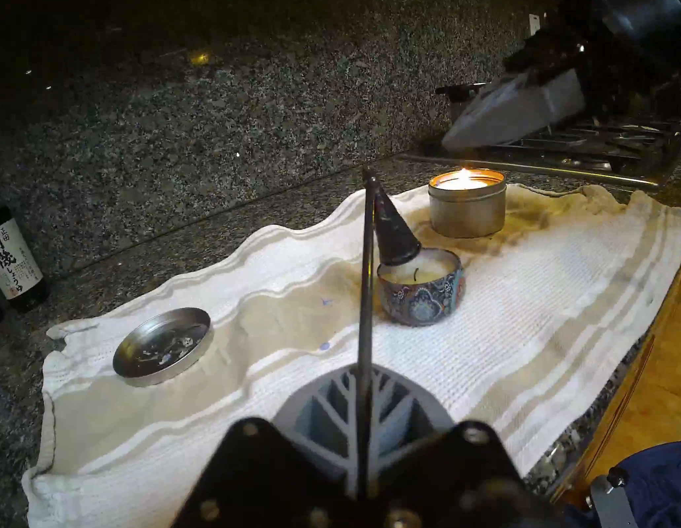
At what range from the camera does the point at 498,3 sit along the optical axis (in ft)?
2.73

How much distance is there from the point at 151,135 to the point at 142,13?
0.665ft

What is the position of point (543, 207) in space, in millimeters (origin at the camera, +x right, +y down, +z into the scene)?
(227, -65, 336)

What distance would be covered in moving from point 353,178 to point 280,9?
34.7cm

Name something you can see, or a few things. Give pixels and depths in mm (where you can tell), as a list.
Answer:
- tin candle [468,208]: 304 mm
- patterned candle [419,291]: 196 mm
- snuffer [366,317]

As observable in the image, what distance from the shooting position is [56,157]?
0.44 m

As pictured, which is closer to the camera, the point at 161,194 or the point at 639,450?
the point at 161,194

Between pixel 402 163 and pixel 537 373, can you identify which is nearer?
pixel 537 373

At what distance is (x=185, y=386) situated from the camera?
0.21 metres

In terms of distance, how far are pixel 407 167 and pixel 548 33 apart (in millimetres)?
490

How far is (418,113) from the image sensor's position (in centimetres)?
79.8

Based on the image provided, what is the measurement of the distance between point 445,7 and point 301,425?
100.5cm

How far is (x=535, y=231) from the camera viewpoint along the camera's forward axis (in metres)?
0.30

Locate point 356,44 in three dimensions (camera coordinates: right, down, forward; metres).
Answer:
(0.030, -0.471, 0.657)

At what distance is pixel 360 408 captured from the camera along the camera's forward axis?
0.09 metres

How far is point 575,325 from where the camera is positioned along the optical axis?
0.590 ft

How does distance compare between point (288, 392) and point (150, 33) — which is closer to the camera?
point (288, 392)

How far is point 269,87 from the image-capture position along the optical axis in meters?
0.59
